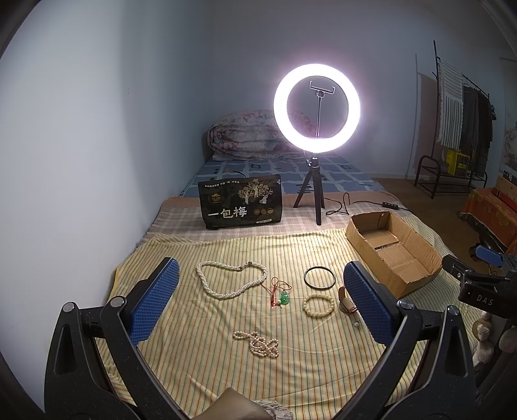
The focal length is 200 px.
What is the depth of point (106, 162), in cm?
37.2
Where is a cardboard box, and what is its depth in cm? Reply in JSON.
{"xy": [403, 261], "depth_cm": 40.4}
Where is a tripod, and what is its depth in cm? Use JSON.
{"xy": [313, 174], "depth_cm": 59.0}
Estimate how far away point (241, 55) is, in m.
1.409
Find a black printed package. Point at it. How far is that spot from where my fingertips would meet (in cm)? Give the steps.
Where the fingertips would meet: pixel (258, 256), depth ≈ 13.1 cm
Black printed package: pixel (230, 202), depth ≈ 56.6 cm
Ahead = object depth − fingertip depth = 56.6 − 13.1 = 43.5 cm
Right of the fingertips ≈ -8.1 cm
Down from the fingertips ≈ -4.0 cm
Straight-line distance = √(ahead² + right² + down²) = √(43.5² + (-8.1)² + (-4.0)²) = 44.4 cm
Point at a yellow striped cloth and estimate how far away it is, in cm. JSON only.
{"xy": [327, 356], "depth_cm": 24.1}
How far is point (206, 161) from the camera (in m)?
1.340
